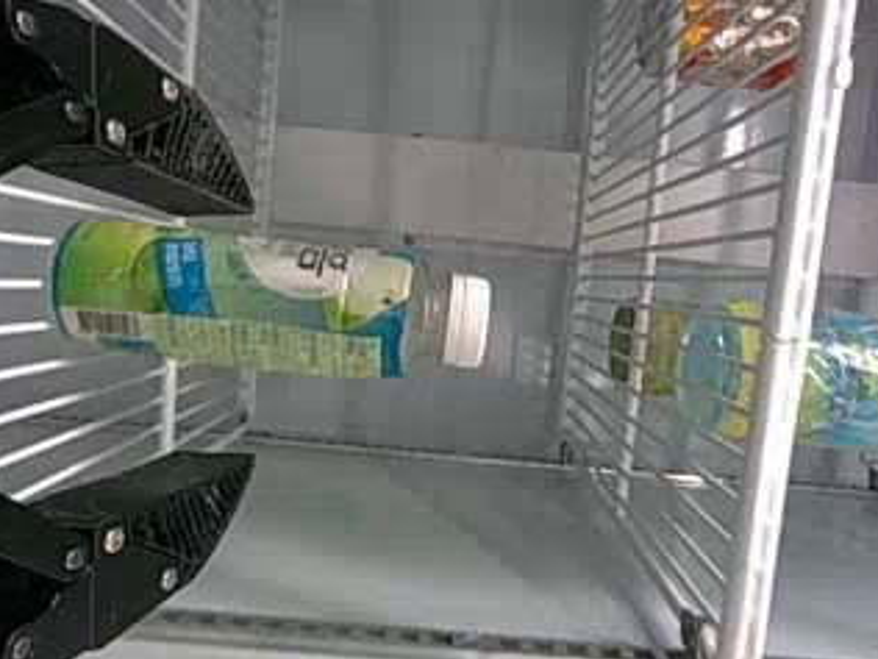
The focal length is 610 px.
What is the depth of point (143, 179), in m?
0.15
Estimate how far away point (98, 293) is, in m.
0.24
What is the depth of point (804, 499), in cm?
50.7
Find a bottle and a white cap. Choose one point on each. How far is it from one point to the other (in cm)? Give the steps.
Bottle: pixel (220, 298), depth: about 24.3 cm
White cap: pixel (468, 326), depth: about 25.7 cm
Gap in the image plane: about 10.1 cm
Depth gap = 25.7 - 24.3 = 1.4 cm
Straight-line distance = sqrt(gap in the image plane^2 + depth gap^2) = sqrt(10.1^2 + 1.4^2) = 10.2 cm
